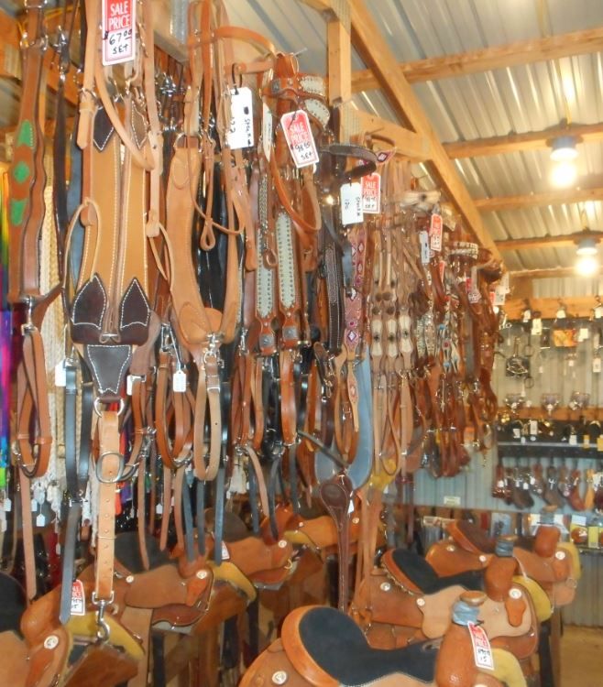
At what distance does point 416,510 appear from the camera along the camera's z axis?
6.18 m

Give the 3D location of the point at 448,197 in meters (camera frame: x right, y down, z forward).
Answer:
(1.19, -1.18, 5.32)

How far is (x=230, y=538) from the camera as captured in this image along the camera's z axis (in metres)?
2.79

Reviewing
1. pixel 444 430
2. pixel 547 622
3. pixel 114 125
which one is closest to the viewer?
pixel 114 125

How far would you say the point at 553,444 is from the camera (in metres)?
6.12

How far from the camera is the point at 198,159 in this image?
1813mm

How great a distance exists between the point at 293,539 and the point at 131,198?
6.67 feet

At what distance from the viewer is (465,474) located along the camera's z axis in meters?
6.40

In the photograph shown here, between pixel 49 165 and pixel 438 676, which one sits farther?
pixel 49 165

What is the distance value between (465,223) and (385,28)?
2493 mm

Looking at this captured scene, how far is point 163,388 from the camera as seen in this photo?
1801mm

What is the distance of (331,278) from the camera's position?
7.80ft

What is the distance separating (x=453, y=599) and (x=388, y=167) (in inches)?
82.2

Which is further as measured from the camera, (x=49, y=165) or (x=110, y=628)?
(x=49, y=165)

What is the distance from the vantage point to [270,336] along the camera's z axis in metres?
2.07

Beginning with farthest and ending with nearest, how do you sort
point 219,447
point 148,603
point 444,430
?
1. point 444,430
2. point 148,603
3. point 219,447

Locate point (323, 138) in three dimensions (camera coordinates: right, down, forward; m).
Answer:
(0.08, -0.76, 2.44)

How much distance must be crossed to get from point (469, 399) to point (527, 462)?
1.71 m

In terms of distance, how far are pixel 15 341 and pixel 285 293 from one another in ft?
3.53

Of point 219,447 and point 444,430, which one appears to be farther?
point 444,430

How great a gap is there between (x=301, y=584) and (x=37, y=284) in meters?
2.63

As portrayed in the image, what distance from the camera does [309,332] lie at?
224cm

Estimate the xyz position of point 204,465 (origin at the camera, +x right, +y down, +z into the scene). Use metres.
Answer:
(-0.27, 0.35, 1.86)
